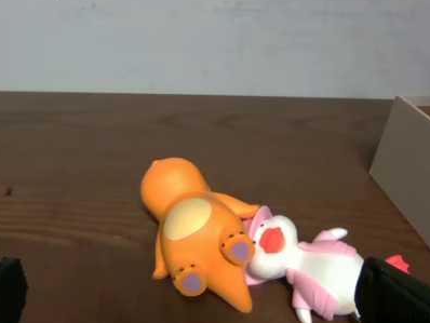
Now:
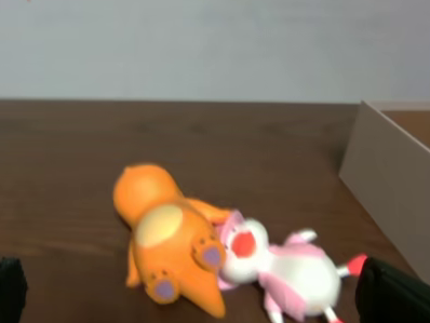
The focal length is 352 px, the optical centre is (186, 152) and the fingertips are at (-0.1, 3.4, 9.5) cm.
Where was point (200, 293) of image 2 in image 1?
[227, 287]
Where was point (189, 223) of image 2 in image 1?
[217, 217]
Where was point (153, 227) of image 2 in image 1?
[181, 220]
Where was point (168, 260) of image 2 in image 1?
[195, 254]
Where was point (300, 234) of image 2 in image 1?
[331, 232]
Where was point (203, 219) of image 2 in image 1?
[231, 214]
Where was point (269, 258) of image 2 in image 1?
[298, 255]
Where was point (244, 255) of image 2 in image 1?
[273, 251]
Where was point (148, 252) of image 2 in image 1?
[176, 244]
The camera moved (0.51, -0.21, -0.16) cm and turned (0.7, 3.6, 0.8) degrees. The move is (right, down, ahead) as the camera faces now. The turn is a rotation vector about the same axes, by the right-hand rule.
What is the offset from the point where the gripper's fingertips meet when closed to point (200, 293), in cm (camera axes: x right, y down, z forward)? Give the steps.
Match in image 1: (227, 287)
Lens distortion: small
Without the rotation = (227, 287) rotated by (-0.7, -3.6, -0.8) degrees = (207, 291)
Disparity in x = 207 - 200 = 7 px, too small to triangulate
Estimated depth ≈ 25.6 cm
Right of the camera = (x - centre x) · depth / focal length = (200 - 186) · 25.6 / 352 = 1.0 cm
Down from the camera = (y - centre y) · depth / focal length = (293 - 152) · 25.6 / 352 = 10.3 cm
Offset = (right, down, depth) - fingertips = (1.0, 10.3, 25.6) - (-0.1, 3.4, 9.5) = (1.1, 6.9, 16.1) cm
Between the fingers? no
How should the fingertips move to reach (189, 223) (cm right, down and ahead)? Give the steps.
Match in image 1: (217, 217)
Lens distortion: small
Without the rotation = (217, 217) rotated by (-0.7, -3.6, -0.8) degrees = (196, 221)
Disparity in x = 196 - 189 = 7 px, too small to triangulate
Estimated depth ≈ 25.4 cm
Right of the camera = (x - centre x) · depth / focal length = (189 - 186) · 25.4 / 352 = 0.2 cm
Down from the camera = (y - centre y) · depth / focal length = (223 - 152) · 25.4 / 352 = 5.1 cm
Offset = (right, down, depth) - fingertips = (0.2, 5.1, 25.4) - (-0.1, 3.4, 9.5) = (0.3, 1.7, 15.9) cm
Between the fingers? no
